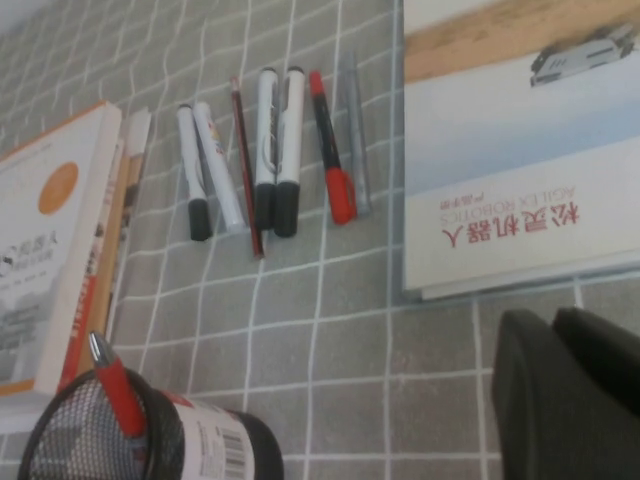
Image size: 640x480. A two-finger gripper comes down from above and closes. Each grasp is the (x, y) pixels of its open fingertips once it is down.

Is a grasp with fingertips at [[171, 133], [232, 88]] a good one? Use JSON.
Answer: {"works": false, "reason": "off_balance"}

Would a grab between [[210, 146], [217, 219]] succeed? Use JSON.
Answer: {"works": false, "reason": "too_narrow"}

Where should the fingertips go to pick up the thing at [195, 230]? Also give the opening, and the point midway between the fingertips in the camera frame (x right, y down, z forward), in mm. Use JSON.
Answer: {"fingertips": [[183, 185], [237, 145]], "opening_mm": 55, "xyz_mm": [-80, -64, 474]}

